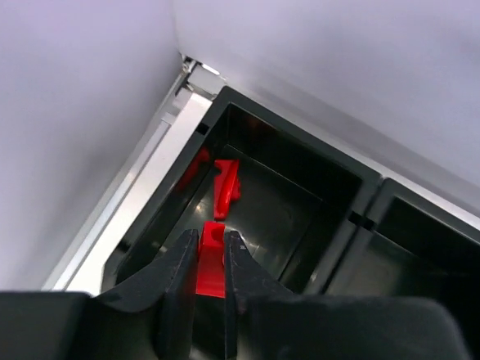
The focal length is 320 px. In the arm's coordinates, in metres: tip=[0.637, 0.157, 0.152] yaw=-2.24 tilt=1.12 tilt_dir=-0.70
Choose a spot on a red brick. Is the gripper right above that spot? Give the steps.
Red brick: at (210, 263)
Spot straight below the gripper: (208, 237)
Gap right in the image ≈ 0.001 m
Gap up in the image ≈ -0.012 m
Image right, in the arm's axes = (cos(yaw), sin(yaw)) = (cos(-2.24), sin(-2.24)) = (-0.620, -0.784)
Image up, in the arm's axes = (-sin(yaw), cos(yaw)) = (0.784, -0.620)
Move = gap right × image right + gap up × image up = 0.001 × (-0.620, -0.784) + (-0.012) × (0.784, -0.620) = (-0.010, 0.007) m
New position = tip + move = (0.637, 0.157) + (-0.010, 0.007) = (0.627, 0.164) m
Distance to move = √((-0.010)² + 0.007²) = 0.012 m
Lined up (within 0.02 m)? 0.012 < 0.02, so yes
